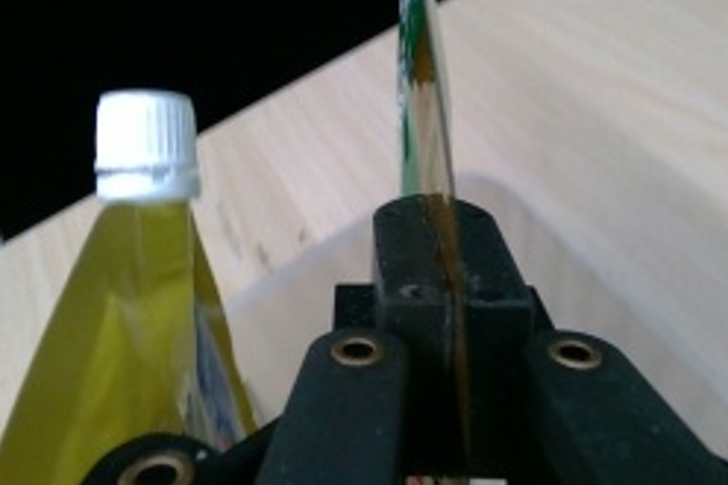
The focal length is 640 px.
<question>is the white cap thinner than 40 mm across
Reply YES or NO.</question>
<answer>YES.</answer>
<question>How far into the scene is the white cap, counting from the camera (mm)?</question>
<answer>Approx. 122 mm.</answer>
